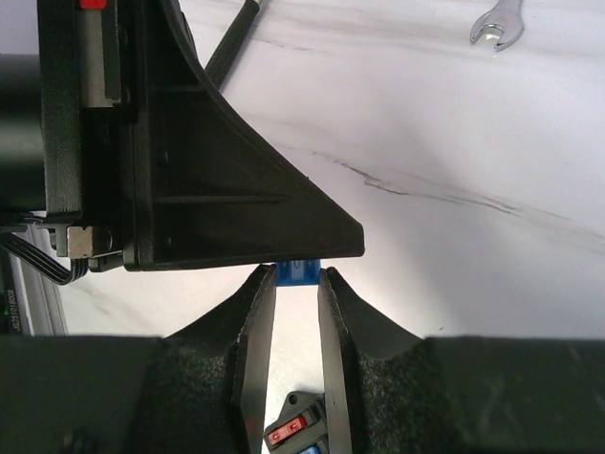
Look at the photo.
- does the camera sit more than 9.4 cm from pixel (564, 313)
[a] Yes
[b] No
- a
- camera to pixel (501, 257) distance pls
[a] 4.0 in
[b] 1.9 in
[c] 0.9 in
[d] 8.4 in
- d
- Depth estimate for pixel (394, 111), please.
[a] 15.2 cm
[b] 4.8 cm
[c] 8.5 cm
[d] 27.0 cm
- d
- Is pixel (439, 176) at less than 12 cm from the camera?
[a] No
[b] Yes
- a
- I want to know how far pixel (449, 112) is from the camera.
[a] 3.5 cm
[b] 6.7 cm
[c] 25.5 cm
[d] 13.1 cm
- c
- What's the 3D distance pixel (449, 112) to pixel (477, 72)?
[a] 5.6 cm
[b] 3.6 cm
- b
